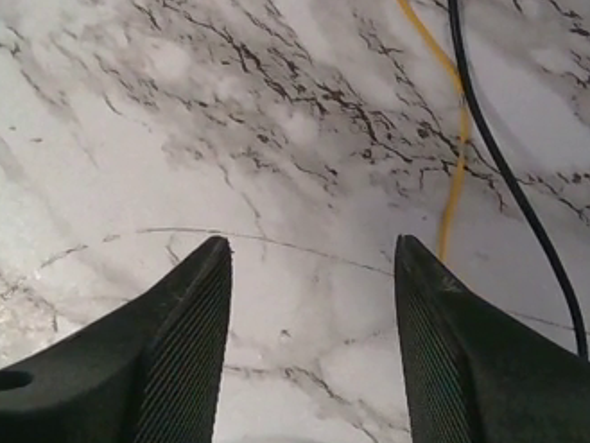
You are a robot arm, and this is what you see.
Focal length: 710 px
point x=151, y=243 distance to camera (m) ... 0.20
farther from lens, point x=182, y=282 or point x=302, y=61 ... point x=302, y=61
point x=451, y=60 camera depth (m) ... 0.19
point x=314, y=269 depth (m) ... 0.20
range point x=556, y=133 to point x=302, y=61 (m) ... 0.07
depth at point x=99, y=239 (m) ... 0.20
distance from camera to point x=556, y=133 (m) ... 0.19
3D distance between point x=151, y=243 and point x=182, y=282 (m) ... 0.09
